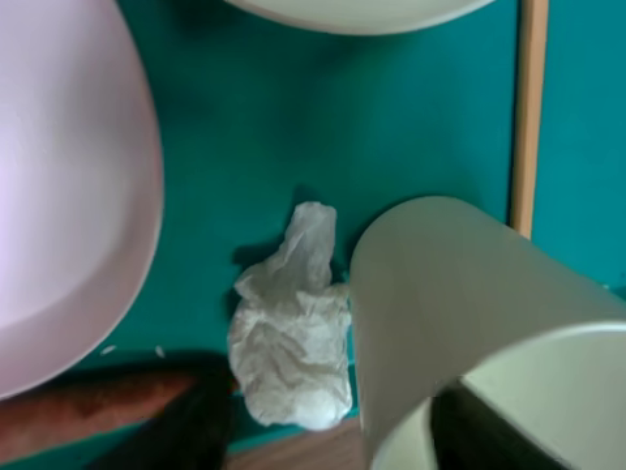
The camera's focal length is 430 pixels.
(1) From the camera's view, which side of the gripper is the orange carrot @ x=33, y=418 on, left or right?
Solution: left
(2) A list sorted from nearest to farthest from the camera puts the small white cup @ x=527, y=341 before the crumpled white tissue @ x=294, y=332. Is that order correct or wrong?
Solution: correct
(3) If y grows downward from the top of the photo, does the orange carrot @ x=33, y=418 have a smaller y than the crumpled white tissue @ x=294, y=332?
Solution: no
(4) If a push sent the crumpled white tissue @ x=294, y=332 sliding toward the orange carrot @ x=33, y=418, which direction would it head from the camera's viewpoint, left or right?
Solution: left
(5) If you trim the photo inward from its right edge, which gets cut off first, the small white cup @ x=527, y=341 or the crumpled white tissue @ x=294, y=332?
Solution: the small white cup
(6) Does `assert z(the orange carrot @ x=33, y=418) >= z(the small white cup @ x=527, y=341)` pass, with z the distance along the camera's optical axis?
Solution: yes
